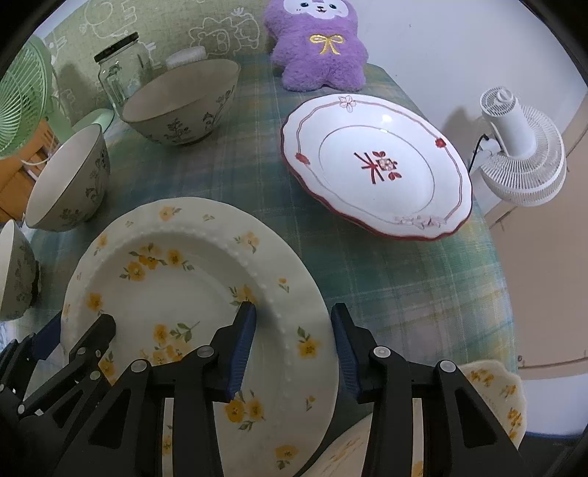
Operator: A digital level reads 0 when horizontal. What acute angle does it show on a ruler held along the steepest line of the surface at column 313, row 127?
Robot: Around 47°.
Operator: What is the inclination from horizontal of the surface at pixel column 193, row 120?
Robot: Around 72°.
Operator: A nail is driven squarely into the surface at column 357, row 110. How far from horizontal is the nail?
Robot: Around 45°.
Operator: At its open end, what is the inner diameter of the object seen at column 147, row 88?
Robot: Around 11 cm.
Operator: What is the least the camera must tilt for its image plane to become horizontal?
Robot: Around 25°.
